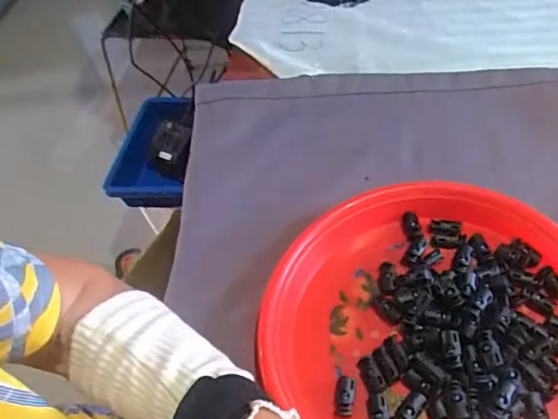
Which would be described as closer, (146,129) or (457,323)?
(457,323)

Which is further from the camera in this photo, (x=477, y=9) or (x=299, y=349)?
(x=477, y=9)

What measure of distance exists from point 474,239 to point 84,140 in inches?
63.92

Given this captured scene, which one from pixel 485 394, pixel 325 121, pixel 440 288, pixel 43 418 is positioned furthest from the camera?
pixel 325 121

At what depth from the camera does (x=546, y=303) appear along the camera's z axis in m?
0.358

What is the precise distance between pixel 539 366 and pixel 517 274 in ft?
0.255

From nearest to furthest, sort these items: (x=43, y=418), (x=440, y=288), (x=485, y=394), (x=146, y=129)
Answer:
(x=43, y=418) < (x=485, y=394) < (x=440, y=288) < (x=146, y=129)

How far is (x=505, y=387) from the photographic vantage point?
320mm

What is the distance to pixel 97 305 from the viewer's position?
31.0 centimetres

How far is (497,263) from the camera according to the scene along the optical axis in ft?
1.279

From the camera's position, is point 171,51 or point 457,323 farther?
point 171,51

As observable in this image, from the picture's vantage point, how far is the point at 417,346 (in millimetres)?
357

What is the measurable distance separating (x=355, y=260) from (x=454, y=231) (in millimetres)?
89

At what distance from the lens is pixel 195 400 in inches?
10.08

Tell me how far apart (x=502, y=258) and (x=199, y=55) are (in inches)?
47.18

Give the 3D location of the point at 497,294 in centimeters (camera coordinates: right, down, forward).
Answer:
(16.8, 6.5, 36.5)

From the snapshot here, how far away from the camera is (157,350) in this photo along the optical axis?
0.286 meters

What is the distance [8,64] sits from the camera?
1.806 meters

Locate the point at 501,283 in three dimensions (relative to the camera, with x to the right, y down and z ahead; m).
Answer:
(0.173, 0.058, 0.370)

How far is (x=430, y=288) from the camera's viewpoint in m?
0.374

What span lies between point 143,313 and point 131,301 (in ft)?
0.045

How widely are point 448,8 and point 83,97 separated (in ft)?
4.465

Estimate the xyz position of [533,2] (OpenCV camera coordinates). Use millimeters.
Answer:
(326, -265, 614)
